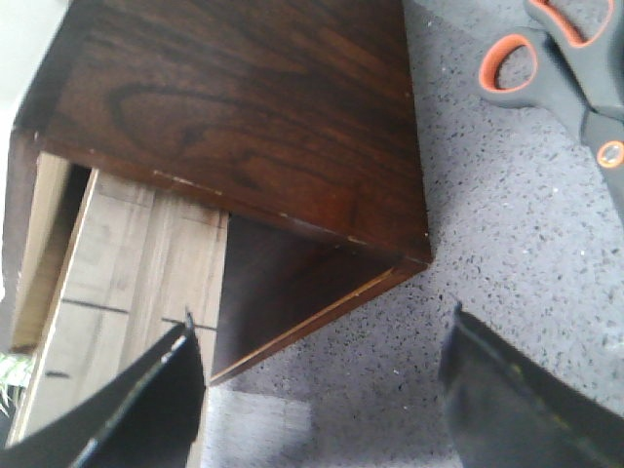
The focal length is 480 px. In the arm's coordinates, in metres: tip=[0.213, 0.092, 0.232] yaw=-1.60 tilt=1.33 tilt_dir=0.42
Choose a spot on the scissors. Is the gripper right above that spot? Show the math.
Scissors: pixel (565, 68)
Spot straight below the gripper: (623, 416)
Offset right in the image ≈ 0.046 m (as if seen from straight overhead; perspective puts the point's pixel left of the landing spot)
Offset up in the image ≈ 0.137 m
Image right, in the arm's axes = (cos(yaw), sin(yaw)) = (cos(-1.60), sin(-1.60)) = (-0.029, -1.000)
Image up, in the arm's axes = (-sin(yaw), cos(yaw)) = (1.000, -0.029)
Move = offset right × image right + offset up × image up = 0.046 × (-0.029, -1.000) + 0.137 × (1.000, -0.029) = (0.136, -0.050) m
New position = tip + move = (0.213, 0.092) + (0.136, -0.050) = (0.349, 0.042) m
Length of the move = √(0.136² + (-0.050)²) = 0.145 m
Lined up (within 0.02 m)? 0.145 ≥ 0.02, so no
